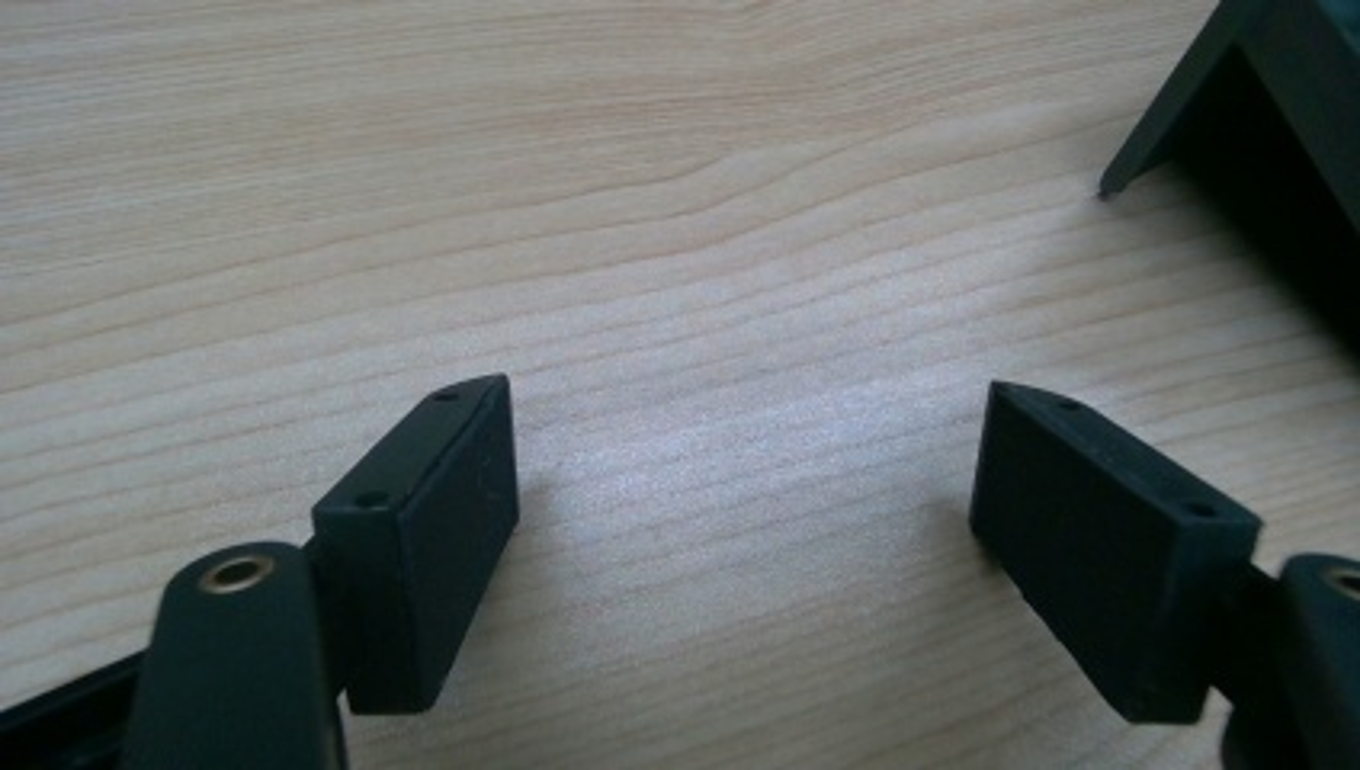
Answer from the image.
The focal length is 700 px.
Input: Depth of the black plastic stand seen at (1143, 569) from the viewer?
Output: 71 millimetres
